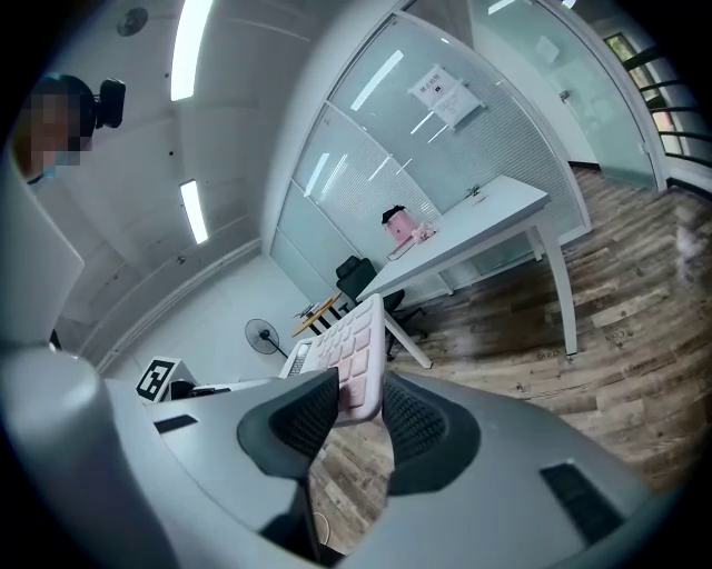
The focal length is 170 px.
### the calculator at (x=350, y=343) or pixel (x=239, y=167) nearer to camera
the calculator at (x=350, y=343)

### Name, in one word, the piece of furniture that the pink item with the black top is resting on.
Table

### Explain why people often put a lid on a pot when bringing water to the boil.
A lid traps heat and steam, so the water boils faster and uses less energy.

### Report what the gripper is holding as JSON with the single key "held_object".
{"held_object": "calculator"}

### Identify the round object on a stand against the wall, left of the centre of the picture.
It is a fan.

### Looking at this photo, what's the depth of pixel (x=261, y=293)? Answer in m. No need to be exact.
3.5 m

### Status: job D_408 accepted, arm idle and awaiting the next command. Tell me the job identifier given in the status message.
The job identifier is D_408.

